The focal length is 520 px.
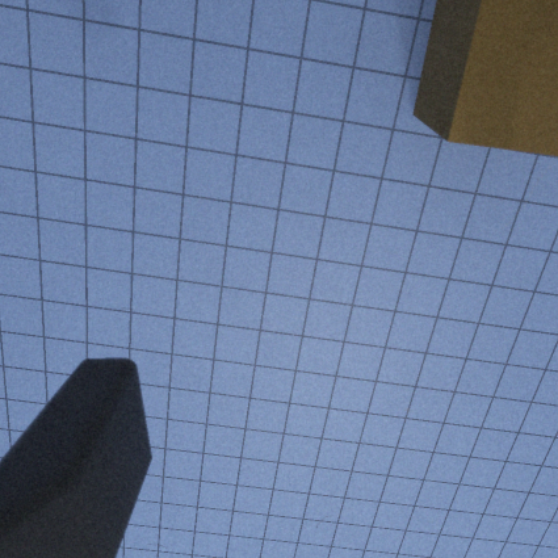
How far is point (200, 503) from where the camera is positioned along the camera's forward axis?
0.769 ft

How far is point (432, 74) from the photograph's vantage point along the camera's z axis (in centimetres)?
14.0

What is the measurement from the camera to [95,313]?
19.4 centimetres

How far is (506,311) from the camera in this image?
7.35 inches

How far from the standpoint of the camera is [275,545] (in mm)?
245

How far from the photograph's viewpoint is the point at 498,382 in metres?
0.200

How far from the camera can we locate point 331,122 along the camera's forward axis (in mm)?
160

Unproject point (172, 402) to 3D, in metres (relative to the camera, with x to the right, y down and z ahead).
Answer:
(-0.042, 0.049, 0.210)

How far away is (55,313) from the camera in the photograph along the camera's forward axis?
0.194m

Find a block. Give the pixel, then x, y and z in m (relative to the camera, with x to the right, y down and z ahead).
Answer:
[544, 46], at (0.058, -0.051, 0.110)

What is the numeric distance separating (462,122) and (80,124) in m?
0.114

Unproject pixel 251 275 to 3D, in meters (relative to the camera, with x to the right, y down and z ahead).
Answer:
(-0.010, -0.001, 0.184)

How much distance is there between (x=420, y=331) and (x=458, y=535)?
0.112 meters

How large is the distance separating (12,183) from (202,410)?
10.8 cm
